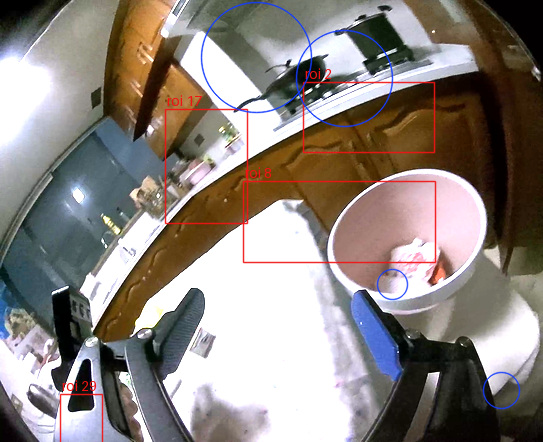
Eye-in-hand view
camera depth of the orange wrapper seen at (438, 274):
254 millimetres
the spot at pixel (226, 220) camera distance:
1562 millimetres
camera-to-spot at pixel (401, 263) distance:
309 millimetres
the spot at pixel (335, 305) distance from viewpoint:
253 millimetres
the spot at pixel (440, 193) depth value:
224 millimetres
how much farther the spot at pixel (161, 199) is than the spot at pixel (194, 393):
1487 millimetres
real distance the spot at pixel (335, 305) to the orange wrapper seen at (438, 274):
185 millimetres
